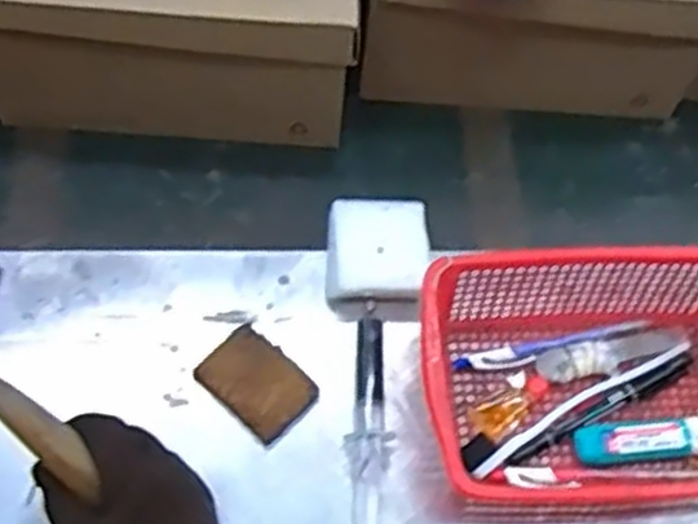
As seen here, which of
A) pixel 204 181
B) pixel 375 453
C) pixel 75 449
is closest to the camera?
pixel 75 449

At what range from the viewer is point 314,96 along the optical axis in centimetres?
65.2

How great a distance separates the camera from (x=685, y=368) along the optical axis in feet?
1.943

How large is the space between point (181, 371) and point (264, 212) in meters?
0.141

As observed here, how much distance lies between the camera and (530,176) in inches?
27.64

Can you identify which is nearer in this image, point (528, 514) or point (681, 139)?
point (528, 514)

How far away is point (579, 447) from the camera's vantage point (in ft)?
1.838

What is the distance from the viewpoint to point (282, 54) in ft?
2.011

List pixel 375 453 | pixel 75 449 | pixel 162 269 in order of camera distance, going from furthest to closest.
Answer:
pixel 162 269 → pixel 375 453 → pixel 75 449

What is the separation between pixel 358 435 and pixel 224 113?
0.855 ft

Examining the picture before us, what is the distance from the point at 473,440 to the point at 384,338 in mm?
93

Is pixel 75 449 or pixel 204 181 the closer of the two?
pixel 75 449

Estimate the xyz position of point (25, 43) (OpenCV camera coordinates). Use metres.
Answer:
(-0.212, -0.143, 0.609)

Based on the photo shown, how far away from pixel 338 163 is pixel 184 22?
159mm

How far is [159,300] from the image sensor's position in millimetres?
607

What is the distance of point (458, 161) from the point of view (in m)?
0.703

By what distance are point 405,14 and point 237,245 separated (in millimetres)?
199

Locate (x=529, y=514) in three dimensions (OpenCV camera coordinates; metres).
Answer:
(0.111, 0.155, 0.554)

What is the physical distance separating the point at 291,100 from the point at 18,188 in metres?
0.206

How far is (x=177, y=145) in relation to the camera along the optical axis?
27.22 inches

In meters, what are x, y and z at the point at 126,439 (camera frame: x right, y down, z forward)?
(-0.122, 0.097, 0.499)

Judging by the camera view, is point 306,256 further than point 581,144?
No

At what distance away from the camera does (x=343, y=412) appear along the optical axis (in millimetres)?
570
